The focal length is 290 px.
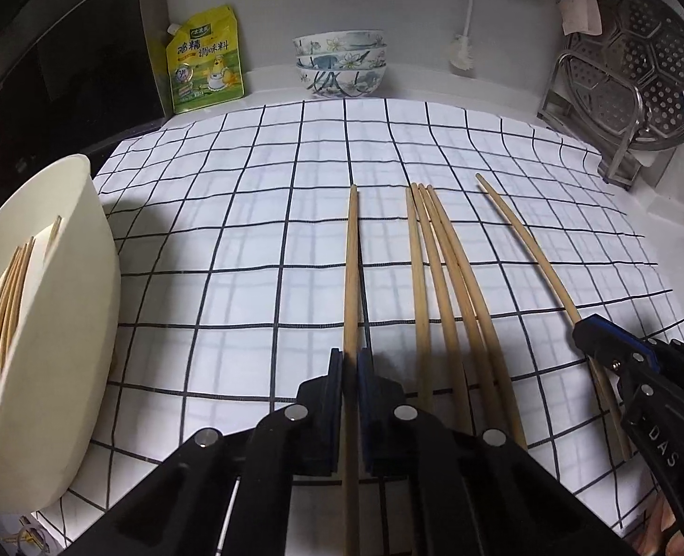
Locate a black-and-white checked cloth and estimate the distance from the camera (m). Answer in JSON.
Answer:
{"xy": [256, 252], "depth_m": 0.175}

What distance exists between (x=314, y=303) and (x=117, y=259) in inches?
5.63

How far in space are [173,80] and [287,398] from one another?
49.6 cm

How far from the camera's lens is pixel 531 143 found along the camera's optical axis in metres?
0.271

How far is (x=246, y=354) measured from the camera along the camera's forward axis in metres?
0.135

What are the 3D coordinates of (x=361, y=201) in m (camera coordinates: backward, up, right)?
(-0.204, 0.055, 0.014)

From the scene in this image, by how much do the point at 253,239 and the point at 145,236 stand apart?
98 millimetres

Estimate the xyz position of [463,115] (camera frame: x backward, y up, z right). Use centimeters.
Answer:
(-27.3, 19.0, 13.9)

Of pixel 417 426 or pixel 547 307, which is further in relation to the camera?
pixel 547 307

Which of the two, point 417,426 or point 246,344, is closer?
point 417,426

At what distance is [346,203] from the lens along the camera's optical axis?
0.203 metres

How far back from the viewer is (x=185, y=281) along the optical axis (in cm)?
16.2

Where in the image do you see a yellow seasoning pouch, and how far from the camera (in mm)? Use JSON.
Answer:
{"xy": [207, 59], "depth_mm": 317}

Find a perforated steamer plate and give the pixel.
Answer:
[664,99]

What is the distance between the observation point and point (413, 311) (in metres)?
0.150

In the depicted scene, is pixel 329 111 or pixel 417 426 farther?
pixel 329 111

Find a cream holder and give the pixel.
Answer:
[59, 327]

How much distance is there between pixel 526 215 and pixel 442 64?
33.7 centimetres

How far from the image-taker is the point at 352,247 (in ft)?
0.564

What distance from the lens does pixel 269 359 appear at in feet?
0.441

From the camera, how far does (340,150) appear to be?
0.248 meters
